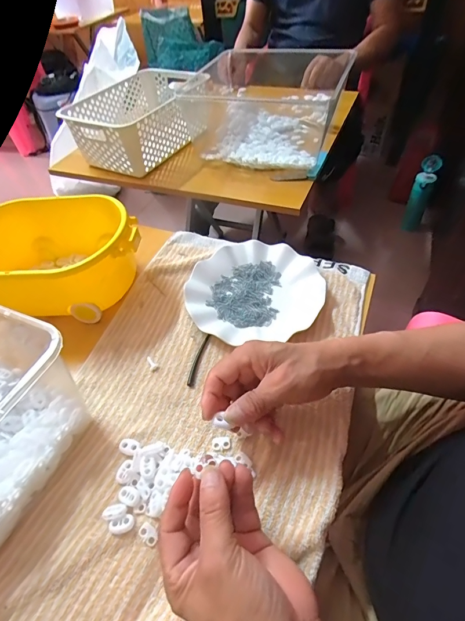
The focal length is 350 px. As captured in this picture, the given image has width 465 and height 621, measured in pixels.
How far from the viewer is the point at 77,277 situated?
0.43 m

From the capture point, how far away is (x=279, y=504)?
0.32 meters

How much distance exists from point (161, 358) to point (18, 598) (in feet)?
0.81

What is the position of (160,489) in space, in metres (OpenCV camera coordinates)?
(-0.067, 0.167, 0.326)

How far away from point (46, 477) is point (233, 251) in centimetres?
36.4

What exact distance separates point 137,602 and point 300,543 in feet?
0.46

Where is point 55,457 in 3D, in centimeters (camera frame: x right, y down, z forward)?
(-17.3, 14.4, 34.1)

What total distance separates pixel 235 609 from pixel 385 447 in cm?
26.6

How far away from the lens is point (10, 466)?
0.33 meters

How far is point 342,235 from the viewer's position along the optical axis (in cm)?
131.5

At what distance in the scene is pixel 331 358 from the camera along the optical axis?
0.32 m

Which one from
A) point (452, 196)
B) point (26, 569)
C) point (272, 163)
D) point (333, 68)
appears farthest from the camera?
point (452, 196)

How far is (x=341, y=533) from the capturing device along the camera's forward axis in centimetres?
36.1

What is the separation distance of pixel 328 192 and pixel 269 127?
0.69 meters

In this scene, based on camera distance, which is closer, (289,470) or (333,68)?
(289,470)

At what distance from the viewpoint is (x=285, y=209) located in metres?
0.64

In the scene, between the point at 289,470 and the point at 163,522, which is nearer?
the point at 163,522

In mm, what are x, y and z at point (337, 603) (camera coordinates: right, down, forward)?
(98, 275, 328)

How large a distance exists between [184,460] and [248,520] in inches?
3.64

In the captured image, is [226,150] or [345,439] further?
[226,150]

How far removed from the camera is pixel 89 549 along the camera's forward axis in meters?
0.31

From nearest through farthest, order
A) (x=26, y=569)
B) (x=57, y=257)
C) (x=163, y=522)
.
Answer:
(x=163, y=522) → (x=26, y=569) → (x=57, y=257)

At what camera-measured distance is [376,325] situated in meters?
1.10
